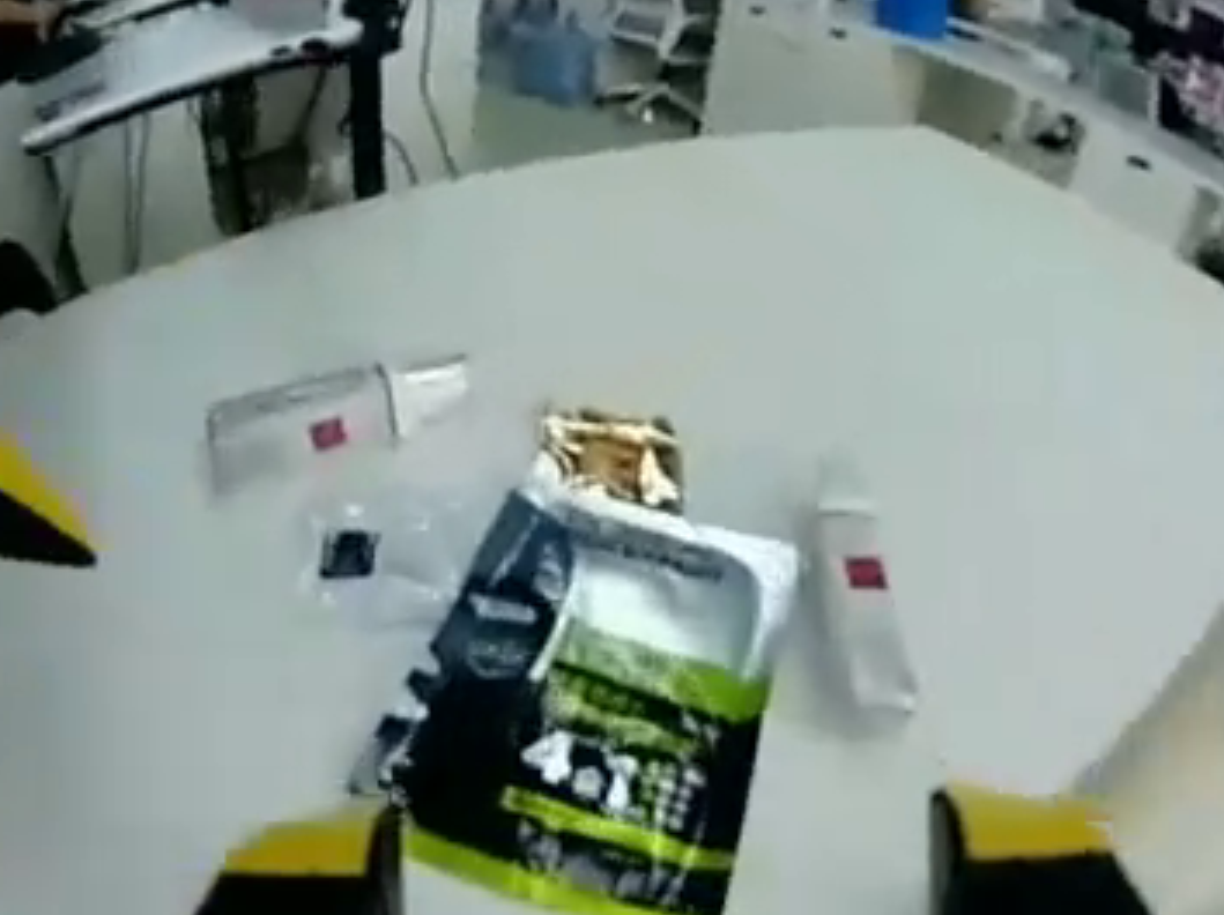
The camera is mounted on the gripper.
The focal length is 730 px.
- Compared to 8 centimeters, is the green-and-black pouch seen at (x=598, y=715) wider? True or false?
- true
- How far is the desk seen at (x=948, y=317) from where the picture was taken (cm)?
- Roughly 46.5 centimeters.
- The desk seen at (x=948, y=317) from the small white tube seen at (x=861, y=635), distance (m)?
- Close to 0.319 meters.
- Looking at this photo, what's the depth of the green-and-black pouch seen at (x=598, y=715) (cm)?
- Approximately 22.1 centimeters.
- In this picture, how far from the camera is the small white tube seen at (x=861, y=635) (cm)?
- Its depth is about 22.6 centimeters.
